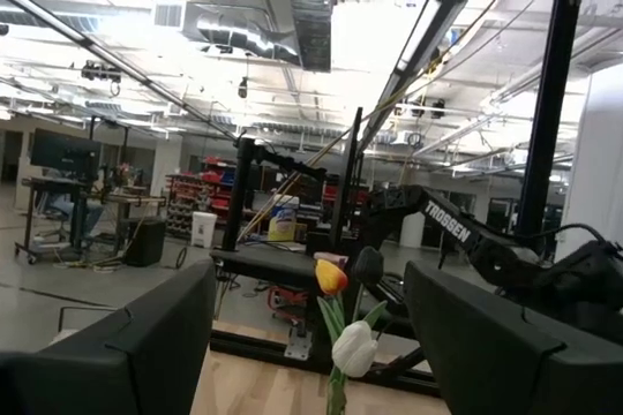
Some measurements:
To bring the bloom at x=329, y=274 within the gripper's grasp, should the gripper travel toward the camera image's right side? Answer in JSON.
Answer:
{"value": "yes"}
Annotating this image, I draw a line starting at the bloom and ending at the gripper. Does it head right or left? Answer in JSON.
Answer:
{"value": "left"}
